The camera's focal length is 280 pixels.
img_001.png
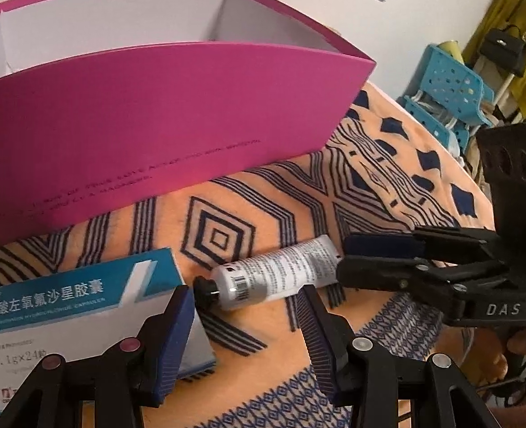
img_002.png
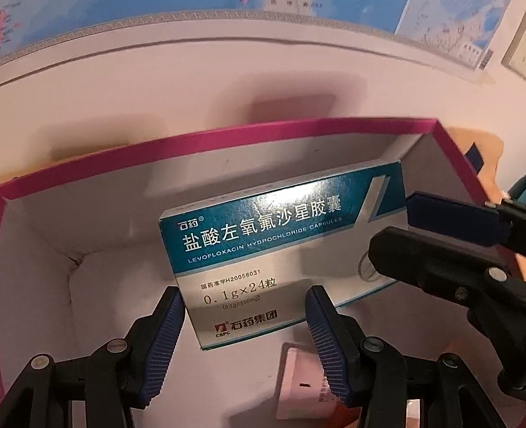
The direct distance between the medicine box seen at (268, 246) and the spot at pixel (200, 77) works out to 121 mm.
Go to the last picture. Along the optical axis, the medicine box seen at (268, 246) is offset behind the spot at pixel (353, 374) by 45 mm.
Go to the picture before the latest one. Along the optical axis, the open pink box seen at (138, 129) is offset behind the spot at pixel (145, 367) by 55 mm.
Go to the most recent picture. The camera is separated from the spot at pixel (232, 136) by 130 mm.
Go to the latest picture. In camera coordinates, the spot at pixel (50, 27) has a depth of 93 mm.
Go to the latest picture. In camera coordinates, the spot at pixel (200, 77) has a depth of 162 mm.
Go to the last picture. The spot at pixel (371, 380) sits 63 mm from the camera.
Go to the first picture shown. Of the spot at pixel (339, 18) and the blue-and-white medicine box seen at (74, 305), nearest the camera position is the blue-and-white medicine box seen at (74, 305).
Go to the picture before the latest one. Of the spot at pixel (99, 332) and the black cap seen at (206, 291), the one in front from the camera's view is the spot at pixel (99, 332).
